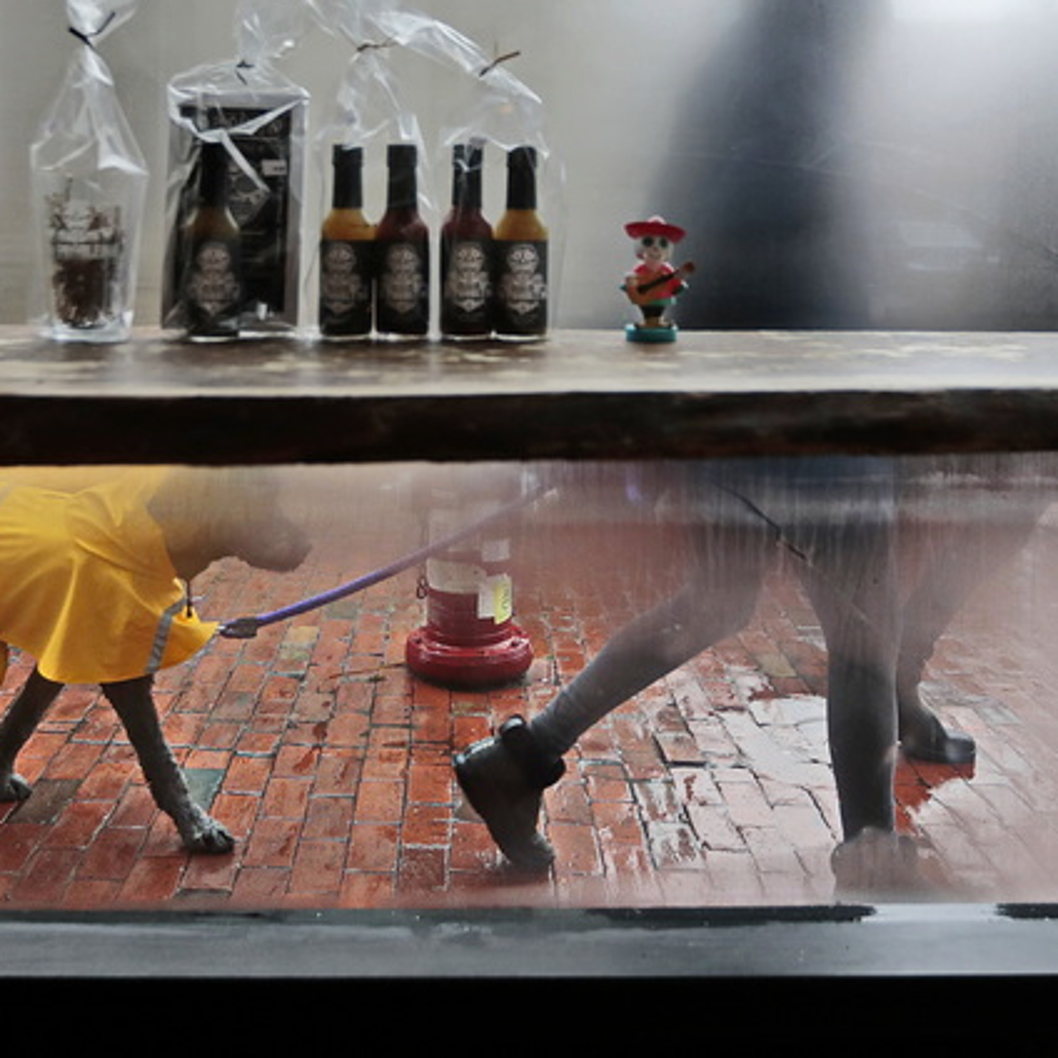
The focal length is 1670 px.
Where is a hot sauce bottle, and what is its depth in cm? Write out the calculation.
Position in the image: (465, 255)
Opposite edges: (465, 338), (467, 143)
Apparent size = √((467 - 465)² + (338 - 143)²) = 195 px
Actual size ≈ 16.7 cm
Depth = focal length · actual size / apparent size = 1670 · 16.7 / 195 = 143.0 cm
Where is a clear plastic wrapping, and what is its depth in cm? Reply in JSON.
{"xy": [395, 131], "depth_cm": 151.5}
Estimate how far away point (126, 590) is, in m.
1.655
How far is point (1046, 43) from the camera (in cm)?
163.1
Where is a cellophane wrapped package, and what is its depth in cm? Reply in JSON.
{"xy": [378, 41], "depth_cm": 151.7}
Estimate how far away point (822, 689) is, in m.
1.749
